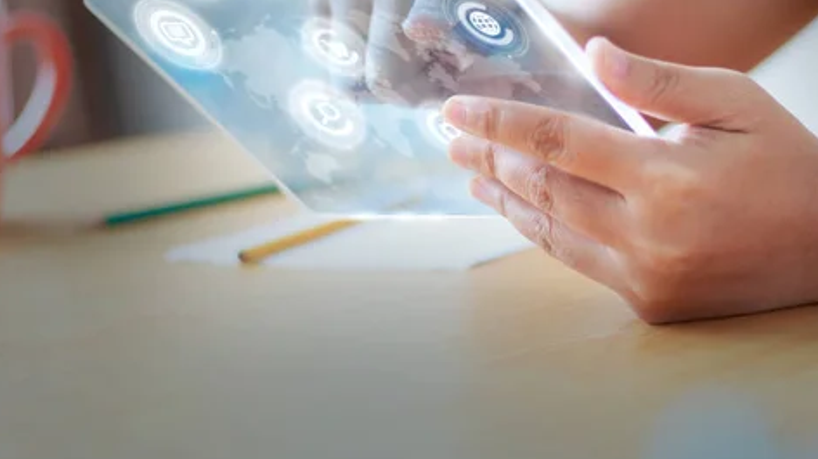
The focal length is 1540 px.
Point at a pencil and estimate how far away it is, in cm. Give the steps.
Location: (186, 205)
Endpoints: (103, 222), (276, 187)
Size in the image = sqrt((276 - 103)**2 + (222 - 187)**2) = 177 px
True size ~ 8.4 cm
Depth = focal length * true size / size in the image = 1540 * 8.4 / 177 = 73.1 cm
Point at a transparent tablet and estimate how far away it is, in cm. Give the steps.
Location: (356, 70)
Endpoints: (85, 2), (652, 132)
Size in the image = sqrt((652 - 85)**2 + (132 - 2)**2) = 582 px
True size ~ 23.5 cm
Depth = focal length * true size / size in the image = 1540 * 23.5 / 582 = 62.2 cm
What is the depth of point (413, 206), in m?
0.680
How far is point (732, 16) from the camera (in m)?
0.927
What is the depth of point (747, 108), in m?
0.538
